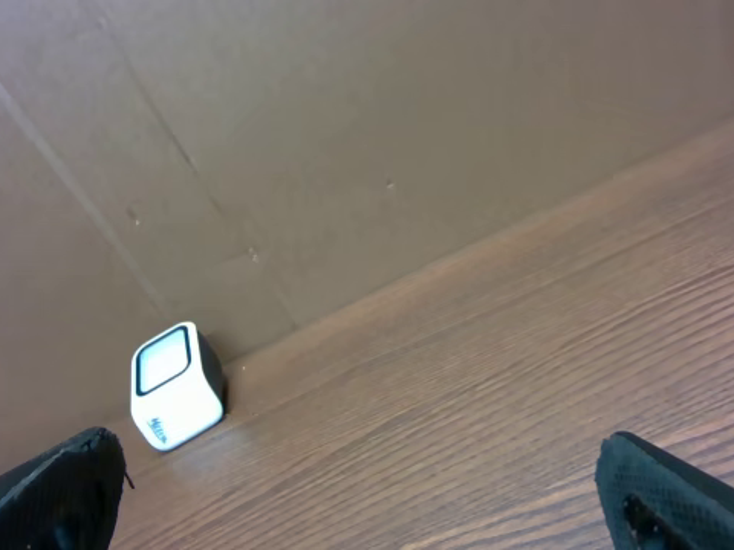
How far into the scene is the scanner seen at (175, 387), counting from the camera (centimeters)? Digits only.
53.1

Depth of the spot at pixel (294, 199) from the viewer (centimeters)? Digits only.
60.5

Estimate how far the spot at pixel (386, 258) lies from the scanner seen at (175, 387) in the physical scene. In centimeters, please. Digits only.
29.2

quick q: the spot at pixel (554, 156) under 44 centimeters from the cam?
No

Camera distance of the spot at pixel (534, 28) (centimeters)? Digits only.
54.5

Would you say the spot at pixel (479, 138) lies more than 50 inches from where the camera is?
No

